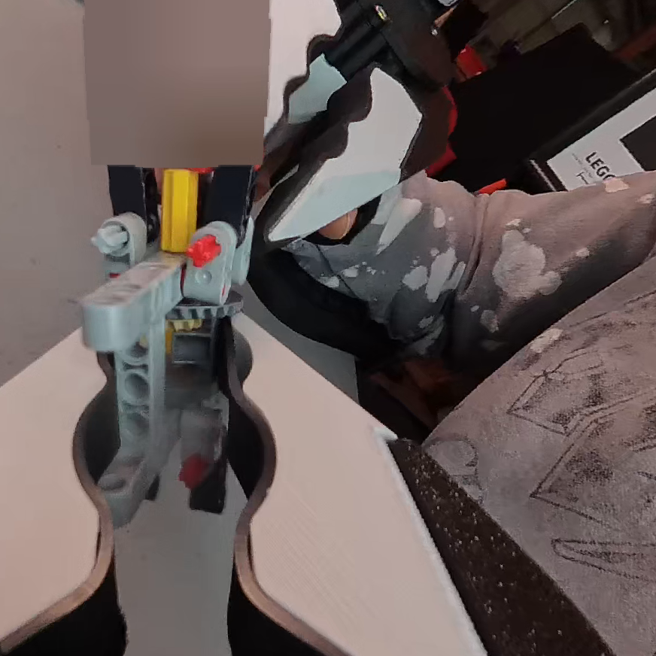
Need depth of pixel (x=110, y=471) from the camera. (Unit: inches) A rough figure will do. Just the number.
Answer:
4
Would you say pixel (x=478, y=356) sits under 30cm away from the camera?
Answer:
No
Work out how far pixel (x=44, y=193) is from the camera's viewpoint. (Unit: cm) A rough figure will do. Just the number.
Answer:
25
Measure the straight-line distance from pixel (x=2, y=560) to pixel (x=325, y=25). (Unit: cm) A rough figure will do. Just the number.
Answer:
18
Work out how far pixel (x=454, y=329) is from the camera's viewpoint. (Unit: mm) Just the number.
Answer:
441
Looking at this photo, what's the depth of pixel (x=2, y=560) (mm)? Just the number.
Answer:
64
